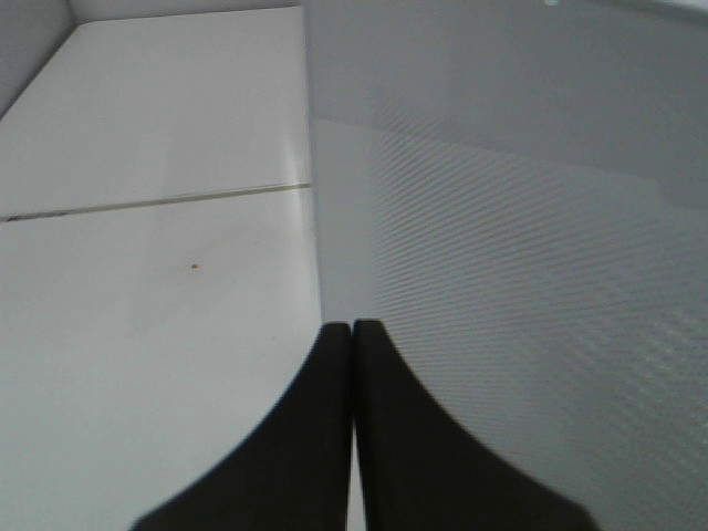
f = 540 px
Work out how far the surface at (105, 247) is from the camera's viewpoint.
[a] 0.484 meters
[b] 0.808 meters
a
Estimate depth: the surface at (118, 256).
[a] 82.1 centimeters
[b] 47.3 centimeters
b
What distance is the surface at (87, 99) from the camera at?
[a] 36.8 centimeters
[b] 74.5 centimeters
b
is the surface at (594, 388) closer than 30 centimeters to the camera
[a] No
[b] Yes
b
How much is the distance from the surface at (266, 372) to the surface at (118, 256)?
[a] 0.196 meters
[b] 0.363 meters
a
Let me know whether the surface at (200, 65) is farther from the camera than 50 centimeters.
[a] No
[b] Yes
b
